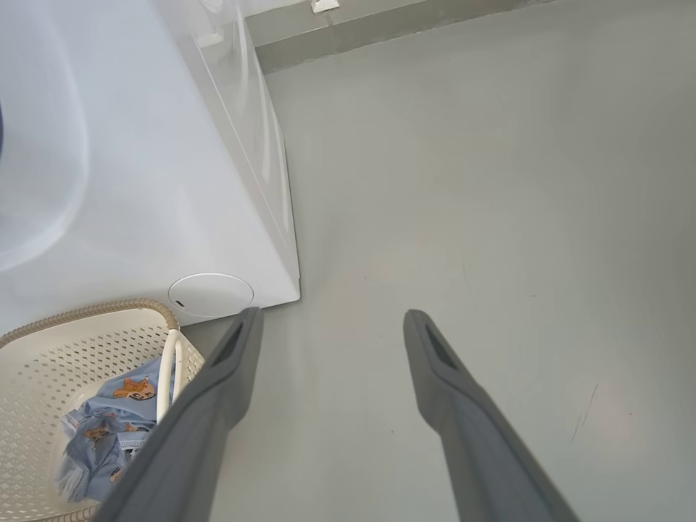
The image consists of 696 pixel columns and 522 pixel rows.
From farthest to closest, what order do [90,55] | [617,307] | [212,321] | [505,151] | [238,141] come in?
[505,151]
[212,321]
[617,307]
[238,141]
[90,55]

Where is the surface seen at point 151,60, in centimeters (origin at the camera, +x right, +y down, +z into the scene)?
(-12.7, -13.1, 21.8)

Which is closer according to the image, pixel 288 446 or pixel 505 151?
pixel 288 446

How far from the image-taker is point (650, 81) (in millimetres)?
654

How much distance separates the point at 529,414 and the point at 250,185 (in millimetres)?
368

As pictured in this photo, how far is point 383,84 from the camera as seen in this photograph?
787mm

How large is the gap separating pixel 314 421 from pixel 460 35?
2.858ft

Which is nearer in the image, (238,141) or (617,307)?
(238,141)

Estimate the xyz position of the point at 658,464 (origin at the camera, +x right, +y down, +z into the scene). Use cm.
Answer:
(28.9, 18.9, 33.6)

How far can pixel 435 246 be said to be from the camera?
523 millimetres

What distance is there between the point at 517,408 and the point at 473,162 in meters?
0.39

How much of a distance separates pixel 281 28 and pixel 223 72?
657 millimetres

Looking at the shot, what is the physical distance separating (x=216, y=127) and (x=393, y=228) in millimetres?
340

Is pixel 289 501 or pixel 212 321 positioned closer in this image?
pixel 289 501

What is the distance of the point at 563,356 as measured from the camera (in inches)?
16.06

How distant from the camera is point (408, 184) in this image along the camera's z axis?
23.76 inches

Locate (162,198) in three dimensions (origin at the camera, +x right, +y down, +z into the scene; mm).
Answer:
(-166, -56, 307)

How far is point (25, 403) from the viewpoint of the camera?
1.341 ft

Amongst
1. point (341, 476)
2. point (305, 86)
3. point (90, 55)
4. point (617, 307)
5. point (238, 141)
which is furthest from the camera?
point (305, 86)

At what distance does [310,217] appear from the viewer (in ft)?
1.93

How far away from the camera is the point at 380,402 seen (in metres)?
0.41

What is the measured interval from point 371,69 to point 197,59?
666 mm

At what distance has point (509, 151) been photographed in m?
0.61
